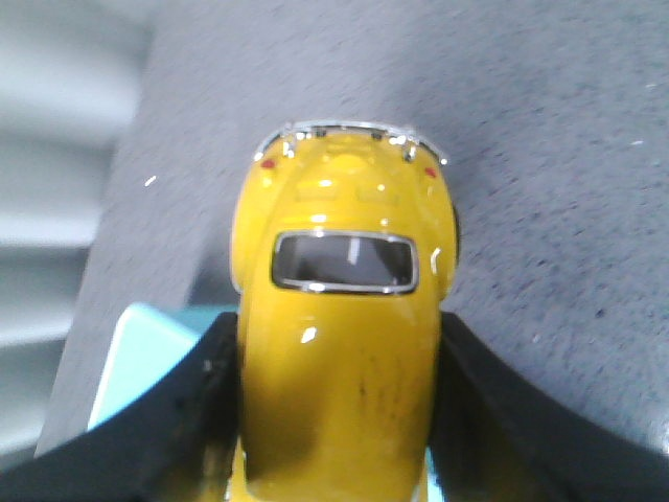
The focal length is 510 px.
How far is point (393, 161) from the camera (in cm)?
9.9
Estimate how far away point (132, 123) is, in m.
0.44
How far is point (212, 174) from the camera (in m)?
0.40
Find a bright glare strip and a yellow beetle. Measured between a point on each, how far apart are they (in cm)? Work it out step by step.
Bright glare strip: pixel (309, 334), depth ≈ 8.5 cm
Yellow beetle: pixel (345, 246), depth ≈ 8.8 cm
Gap across the image ≈ 1.6 cm
Depth gap = 8.8 − 8.5 = 0.3 cm
Straight-line distance = √(gap across the image² + depth gap²) = √(1.6² + 0.3²) = 1.6 cm
